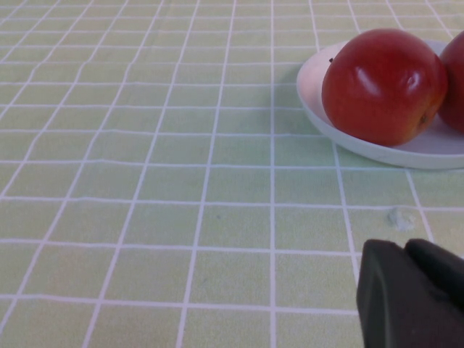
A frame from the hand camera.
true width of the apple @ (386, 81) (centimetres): 7.8
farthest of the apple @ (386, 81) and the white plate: white plate
